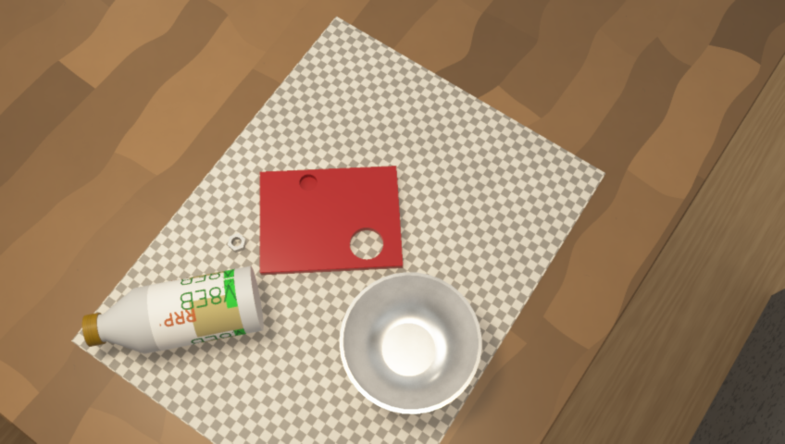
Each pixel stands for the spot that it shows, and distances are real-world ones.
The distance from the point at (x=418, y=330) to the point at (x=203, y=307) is 8.1 inches.
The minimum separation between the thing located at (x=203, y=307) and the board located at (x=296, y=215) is 0.3 inches.
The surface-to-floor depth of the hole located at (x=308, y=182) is 0.3 inches.
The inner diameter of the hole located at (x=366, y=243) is 1.3 inches.
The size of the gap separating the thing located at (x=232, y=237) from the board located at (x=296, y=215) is 0.6 inches.
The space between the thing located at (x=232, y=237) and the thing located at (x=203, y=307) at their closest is 1.3 inches.
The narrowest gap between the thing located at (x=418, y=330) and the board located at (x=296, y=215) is 1.2 inches.
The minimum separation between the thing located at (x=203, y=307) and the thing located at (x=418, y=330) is 2.9 inches.
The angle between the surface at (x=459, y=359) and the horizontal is 50°.
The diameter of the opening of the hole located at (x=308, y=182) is 0.7 inches.
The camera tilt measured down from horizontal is 70°.
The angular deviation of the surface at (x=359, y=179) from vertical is 90°.
